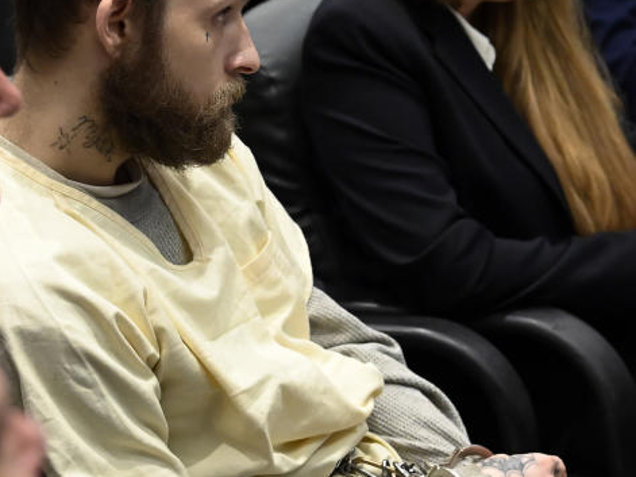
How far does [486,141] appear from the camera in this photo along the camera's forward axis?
14.8 ft

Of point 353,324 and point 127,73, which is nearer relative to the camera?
point 127,73

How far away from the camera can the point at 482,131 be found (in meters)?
4.52

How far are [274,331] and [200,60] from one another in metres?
0.34

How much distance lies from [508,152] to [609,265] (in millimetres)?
229

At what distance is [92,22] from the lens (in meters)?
3.31

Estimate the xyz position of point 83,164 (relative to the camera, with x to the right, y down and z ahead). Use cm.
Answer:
(-24, -8, 335)

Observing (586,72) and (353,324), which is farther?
(586,72)

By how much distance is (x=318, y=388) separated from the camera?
11.4ft

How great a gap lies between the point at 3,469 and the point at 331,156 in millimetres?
2899

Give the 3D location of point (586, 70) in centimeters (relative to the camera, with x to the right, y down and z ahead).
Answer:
(39, -25, 482)

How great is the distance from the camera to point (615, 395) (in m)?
4.14

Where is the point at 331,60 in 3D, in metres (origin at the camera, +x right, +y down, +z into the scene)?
(0.02, -0.24, 4.35)

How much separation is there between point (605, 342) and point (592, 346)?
6 centimetres

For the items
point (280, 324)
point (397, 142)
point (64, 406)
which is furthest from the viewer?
point (397, 142)

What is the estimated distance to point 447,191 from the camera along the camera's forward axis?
4.37 metres

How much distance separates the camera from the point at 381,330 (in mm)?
4220

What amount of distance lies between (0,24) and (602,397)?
13.9ft

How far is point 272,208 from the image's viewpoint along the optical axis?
3.87m

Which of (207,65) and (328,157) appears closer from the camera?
(207,65)

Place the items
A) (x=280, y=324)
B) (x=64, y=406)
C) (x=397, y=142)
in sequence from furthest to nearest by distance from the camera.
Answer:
(x=397, y=142) → (x=280, y=324) → (x=64, y=406)

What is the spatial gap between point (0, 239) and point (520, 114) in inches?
68.5

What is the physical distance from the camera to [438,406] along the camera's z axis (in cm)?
395
